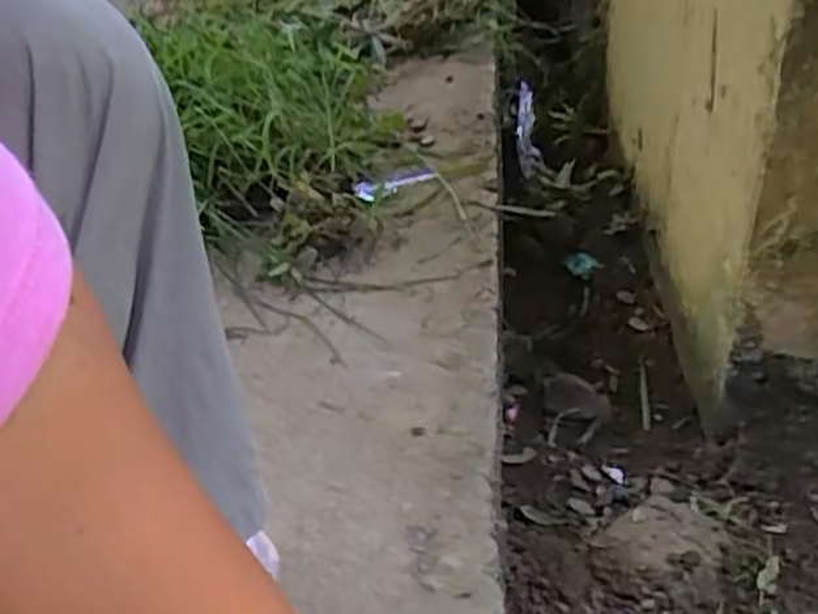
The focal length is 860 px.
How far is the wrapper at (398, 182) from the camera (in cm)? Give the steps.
Opposite edges: (354, 195), (436, 173)
Physical span ~ 10.3 cm
Apparent span = sqrt((436 - 354)**2 + (195 - 173)**2) = 85 px
Distance = focal length * physical span / apparent span = 860 * 10.3 / 85 = 104.2 cm
